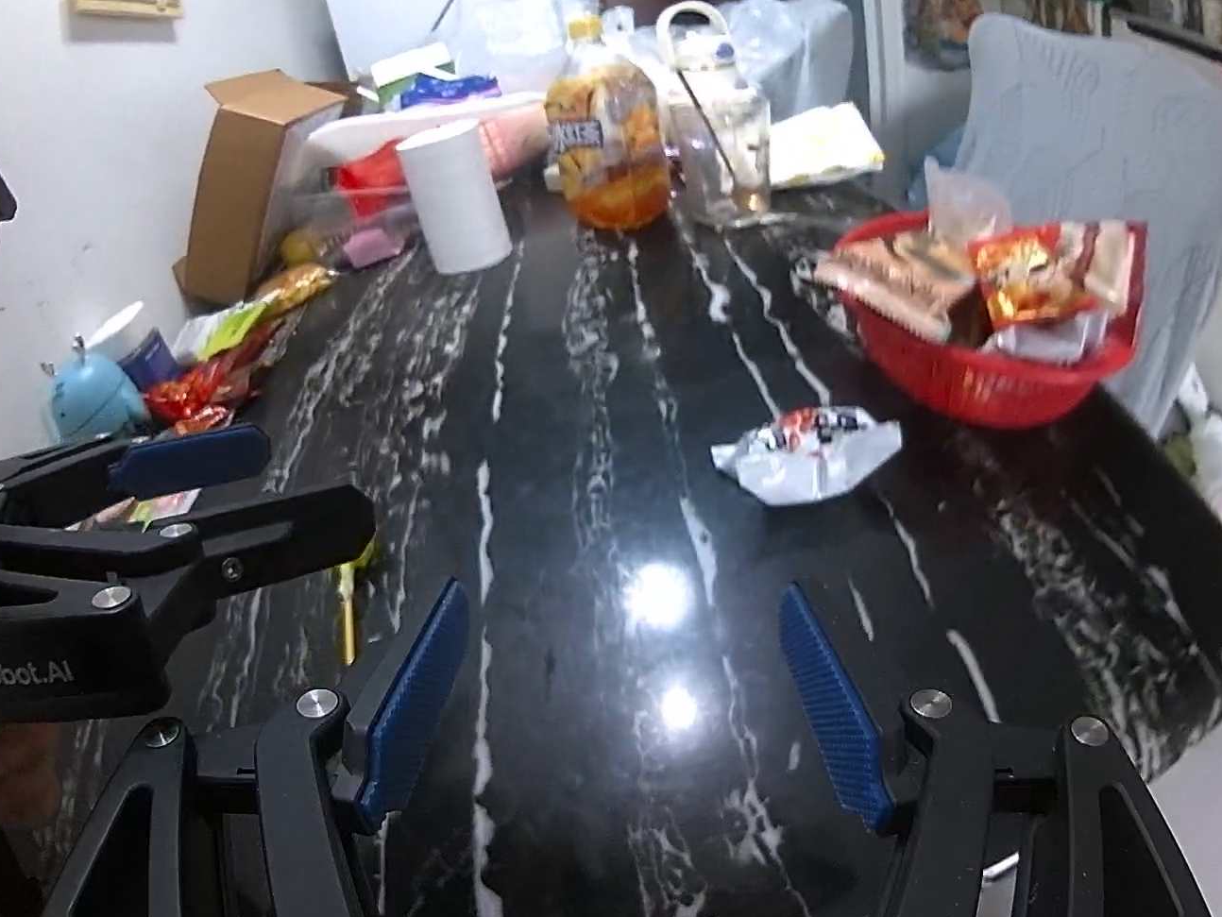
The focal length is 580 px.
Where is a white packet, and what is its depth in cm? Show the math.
Pixel: (812, 454)
Edges: (794, 410), (824, 498)
Apparent span = √((824 - 794)² + (498 - 410)²) = 93 px
Real span ≈ 4.0 cm
Distance from the camera = focal length · real span / apparent span = 580 · 4.0 / 93 = 24.9 cm
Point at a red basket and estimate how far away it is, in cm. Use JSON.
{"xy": [975, 386], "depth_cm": 22.6}
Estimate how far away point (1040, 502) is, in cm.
21.9
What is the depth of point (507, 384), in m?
0.356
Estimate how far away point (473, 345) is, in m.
0.402
